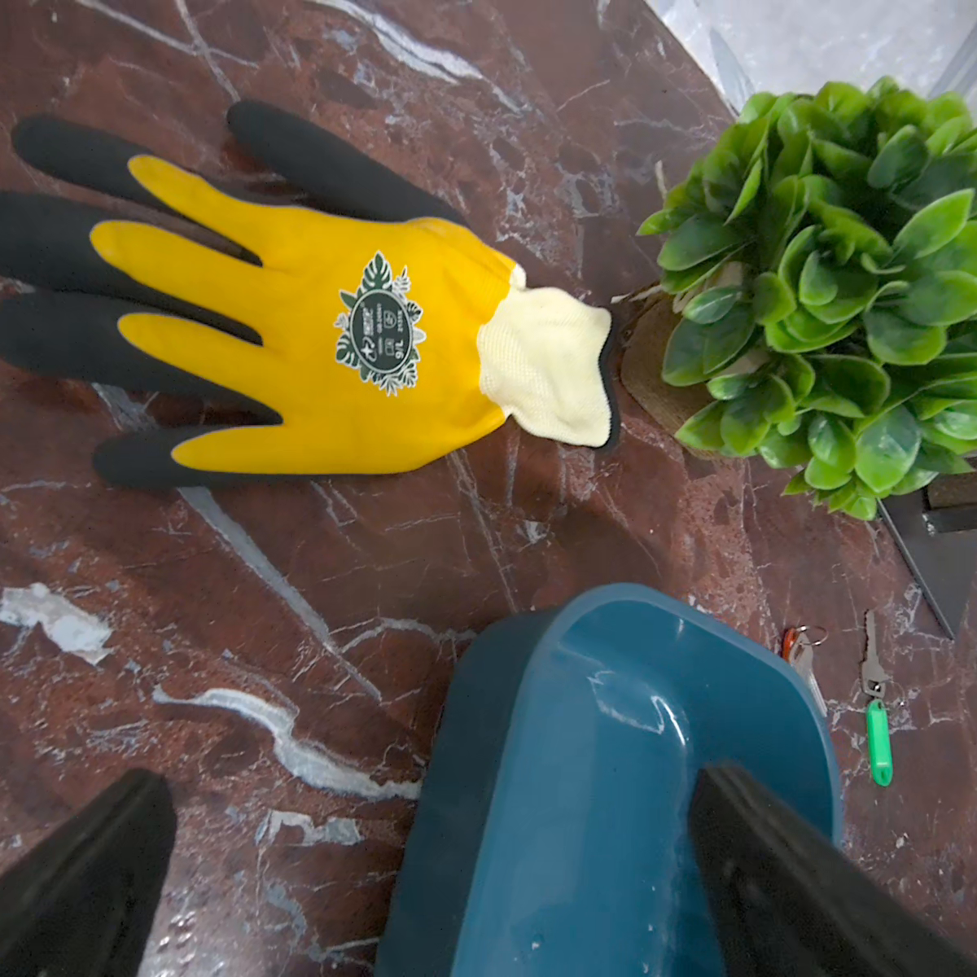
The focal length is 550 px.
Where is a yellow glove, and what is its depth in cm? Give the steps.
Position in the image: (392, 340)
Endpoints: (50, 291), (611, 434)
Apparent span = √((611 − 50)² + (434 − 291)²) = 579 px
Real span ≈ 22.2 cm
Distance = focal length × real span / apparent span = 550 × 22.2 / 579 = 21.1 cm
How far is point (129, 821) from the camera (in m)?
0.084
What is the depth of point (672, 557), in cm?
29.3
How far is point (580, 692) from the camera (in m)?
0.244
